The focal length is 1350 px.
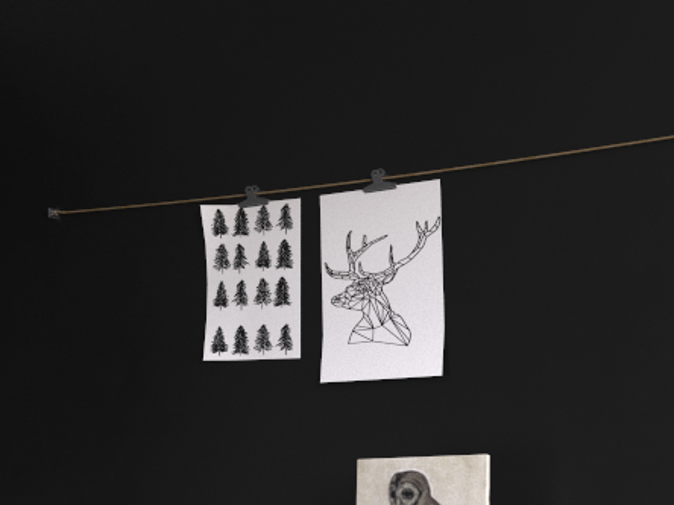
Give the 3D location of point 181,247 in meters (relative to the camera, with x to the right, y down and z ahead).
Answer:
(-0.56, -0.01, 4.93)

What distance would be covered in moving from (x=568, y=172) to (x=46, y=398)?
221cm

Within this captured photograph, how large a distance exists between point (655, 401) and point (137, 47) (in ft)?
7.84

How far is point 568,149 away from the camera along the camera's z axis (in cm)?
422

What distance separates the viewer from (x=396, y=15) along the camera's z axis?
4.61 meters

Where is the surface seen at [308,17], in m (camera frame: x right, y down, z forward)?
(-0.10, -0.81, 4.78)

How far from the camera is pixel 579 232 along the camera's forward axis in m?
4.16

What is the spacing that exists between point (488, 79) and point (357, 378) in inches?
41.5

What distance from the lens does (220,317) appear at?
15.7 ft

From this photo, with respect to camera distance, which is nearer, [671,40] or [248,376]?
[671,40]

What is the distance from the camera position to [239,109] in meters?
4.88

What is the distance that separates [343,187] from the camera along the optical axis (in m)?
4.62

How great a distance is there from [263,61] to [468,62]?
2.63 ft

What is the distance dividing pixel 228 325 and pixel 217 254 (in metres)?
0.26

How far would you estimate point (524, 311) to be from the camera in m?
4.22

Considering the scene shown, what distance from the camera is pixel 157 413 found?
4.88 meters

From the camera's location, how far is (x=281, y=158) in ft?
15.6

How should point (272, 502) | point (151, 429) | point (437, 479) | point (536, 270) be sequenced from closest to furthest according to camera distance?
point (437, 479)
point (536, 270)
point (272, 502)
point (151, 429)

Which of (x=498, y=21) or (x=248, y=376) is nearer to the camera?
(x=498, y=21)

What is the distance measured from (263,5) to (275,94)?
33cm

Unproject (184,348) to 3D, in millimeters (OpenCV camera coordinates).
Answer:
(-550, 346, 4859)

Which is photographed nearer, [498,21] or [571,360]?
[571,360]

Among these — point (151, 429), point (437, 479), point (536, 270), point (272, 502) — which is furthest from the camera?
point (151, 429)
